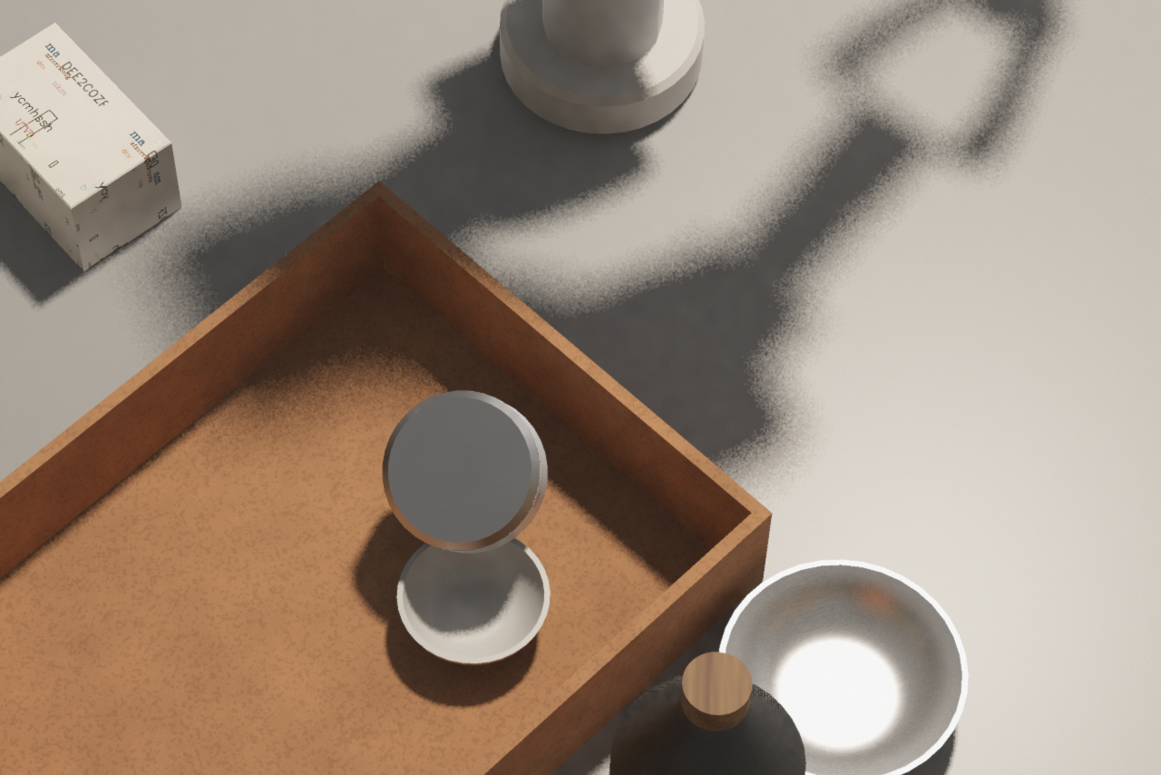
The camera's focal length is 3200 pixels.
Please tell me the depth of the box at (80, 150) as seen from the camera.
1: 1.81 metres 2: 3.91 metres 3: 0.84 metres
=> 1
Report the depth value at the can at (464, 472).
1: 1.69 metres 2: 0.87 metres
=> 1
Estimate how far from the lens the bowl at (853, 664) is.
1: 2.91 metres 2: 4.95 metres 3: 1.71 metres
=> 3
